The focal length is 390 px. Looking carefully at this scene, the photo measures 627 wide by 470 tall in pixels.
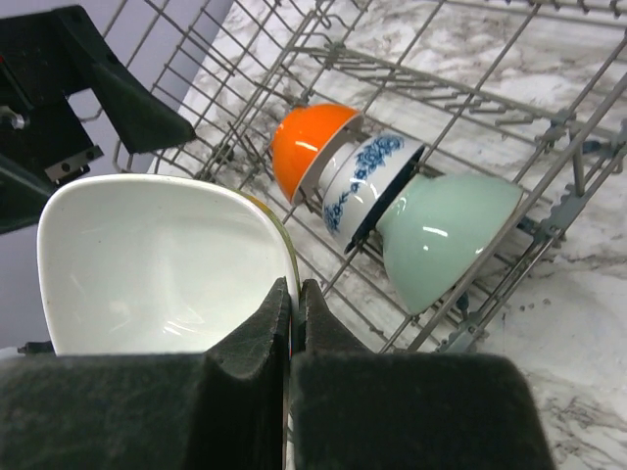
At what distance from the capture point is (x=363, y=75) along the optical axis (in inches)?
20.49

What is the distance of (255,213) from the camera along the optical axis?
0.13 meters

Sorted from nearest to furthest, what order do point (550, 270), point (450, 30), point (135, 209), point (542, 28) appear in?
point (135, 209), point (550, 270), point (542, 28), point (450, 30)

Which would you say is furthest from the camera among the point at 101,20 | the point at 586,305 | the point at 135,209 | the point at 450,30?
the point at 101,20

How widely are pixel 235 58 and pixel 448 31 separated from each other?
1.391ft

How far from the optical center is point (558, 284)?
0.31 metres

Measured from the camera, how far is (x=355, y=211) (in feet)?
0.97

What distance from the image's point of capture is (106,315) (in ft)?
0.53

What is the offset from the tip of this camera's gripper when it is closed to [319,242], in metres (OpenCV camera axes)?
(0.010, -0.014, 0.318)

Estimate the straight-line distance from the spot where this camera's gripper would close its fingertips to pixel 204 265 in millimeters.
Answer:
50

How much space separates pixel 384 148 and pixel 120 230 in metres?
0.21

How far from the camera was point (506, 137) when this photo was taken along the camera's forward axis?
378 millimetres

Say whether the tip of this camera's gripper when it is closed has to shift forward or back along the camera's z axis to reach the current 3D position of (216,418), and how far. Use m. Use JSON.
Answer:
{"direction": "back", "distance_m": 0.106}

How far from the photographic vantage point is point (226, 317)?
0.568 ft

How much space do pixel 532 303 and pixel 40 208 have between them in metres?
0.35

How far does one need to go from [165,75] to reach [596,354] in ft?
2.77

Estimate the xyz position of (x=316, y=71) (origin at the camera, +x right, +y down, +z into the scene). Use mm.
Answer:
(1, -251, 578)

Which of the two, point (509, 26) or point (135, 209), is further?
point (509, 26)

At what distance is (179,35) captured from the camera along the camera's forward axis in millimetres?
791

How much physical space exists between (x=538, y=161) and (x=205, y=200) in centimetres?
33.2

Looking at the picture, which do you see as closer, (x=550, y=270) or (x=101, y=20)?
(x=550, y=270)

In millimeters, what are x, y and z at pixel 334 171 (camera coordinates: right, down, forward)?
(15, -55, 318)

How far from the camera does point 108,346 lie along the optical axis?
0.534 feet

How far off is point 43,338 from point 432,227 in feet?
2.76

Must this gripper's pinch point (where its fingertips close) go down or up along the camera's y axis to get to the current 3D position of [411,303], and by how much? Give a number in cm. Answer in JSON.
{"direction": "down", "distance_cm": 2.5}

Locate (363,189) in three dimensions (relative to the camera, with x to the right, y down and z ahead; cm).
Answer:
(3.6, -3.7, 29.0)

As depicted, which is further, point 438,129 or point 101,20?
point 101,20
